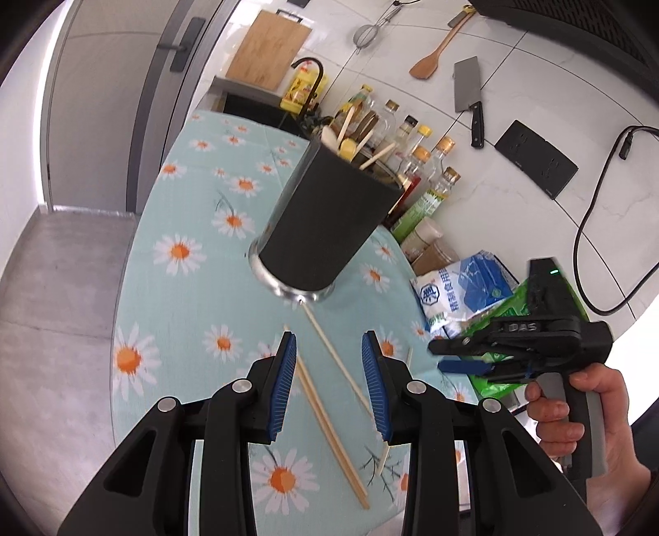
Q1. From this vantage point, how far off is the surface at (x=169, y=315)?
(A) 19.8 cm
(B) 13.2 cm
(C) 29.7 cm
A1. (A)

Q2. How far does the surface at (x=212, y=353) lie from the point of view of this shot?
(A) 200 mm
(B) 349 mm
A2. (A)

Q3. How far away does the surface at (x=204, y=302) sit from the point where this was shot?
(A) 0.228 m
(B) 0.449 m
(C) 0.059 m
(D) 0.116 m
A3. (A)

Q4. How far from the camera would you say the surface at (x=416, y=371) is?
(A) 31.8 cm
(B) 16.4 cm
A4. (A)

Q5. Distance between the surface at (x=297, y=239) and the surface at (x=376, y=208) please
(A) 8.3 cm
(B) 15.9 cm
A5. (A)

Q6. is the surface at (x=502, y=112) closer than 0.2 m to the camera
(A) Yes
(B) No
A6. (B)

